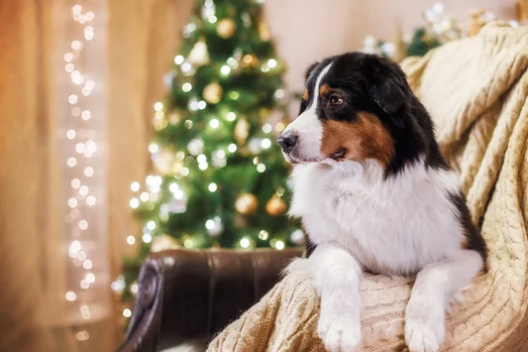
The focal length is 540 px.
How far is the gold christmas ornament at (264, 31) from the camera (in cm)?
322.5
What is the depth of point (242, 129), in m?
3.090
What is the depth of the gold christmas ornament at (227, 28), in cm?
309.4
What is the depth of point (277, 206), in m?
3.045
